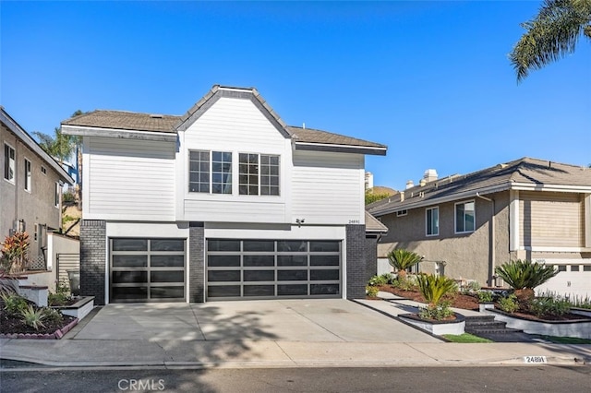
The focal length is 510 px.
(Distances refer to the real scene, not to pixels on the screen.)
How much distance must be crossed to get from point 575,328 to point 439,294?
4.16 meters

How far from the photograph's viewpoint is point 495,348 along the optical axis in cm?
1166

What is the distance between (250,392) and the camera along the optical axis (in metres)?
7.45

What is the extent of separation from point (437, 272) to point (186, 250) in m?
12.7

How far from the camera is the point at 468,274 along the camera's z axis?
2164 cm

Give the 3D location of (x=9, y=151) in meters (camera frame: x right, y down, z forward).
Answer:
(-9.35, -1.47, 16.61)

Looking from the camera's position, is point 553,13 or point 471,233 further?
point 471,233

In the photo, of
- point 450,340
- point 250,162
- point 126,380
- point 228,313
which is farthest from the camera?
point 250,162

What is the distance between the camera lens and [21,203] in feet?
59.0

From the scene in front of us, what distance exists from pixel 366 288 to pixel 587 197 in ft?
31.8

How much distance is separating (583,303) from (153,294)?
45.6ft

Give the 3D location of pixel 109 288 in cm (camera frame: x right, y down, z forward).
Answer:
(-588, 290, 1605)

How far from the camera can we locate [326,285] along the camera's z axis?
18.6 meters

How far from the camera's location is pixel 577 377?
369 inches

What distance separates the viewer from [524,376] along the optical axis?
30.3 feet

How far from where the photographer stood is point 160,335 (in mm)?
11109

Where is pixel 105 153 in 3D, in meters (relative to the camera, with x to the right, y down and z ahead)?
(-6.06, -1.37, 16.22)

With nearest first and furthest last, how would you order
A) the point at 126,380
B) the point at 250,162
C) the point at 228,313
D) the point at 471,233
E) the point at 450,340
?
1. the point at 126,380
2. the point at 450,340
3. the point at 228,313
4. the point at 250,162
5. the point at 471,233

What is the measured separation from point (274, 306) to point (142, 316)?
4.32 meters

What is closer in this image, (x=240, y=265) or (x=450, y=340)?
(x=450, y=340)

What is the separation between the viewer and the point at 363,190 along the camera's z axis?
18.8m

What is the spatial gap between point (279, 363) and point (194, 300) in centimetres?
791

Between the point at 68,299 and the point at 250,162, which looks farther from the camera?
the point at 250,162
